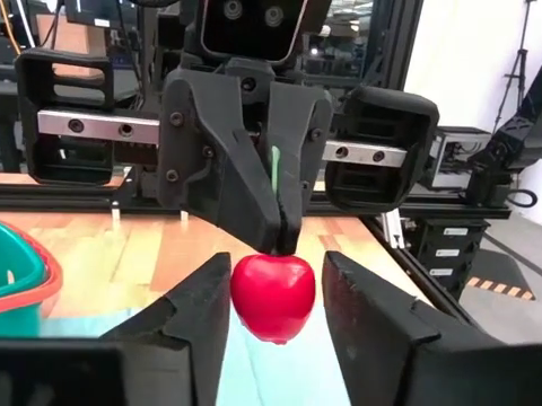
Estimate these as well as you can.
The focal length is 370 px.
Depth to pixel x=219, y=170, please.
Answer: 0.138 metres
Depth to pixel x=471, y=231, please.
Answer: 0.674 metres
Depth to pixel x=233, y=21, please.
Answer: 0.171 metres
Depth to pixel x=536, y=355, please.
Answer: 0.039 metres
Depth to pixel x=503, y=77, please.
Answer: 3.098 metres
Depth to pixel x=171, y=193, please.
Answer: 0.162 metres
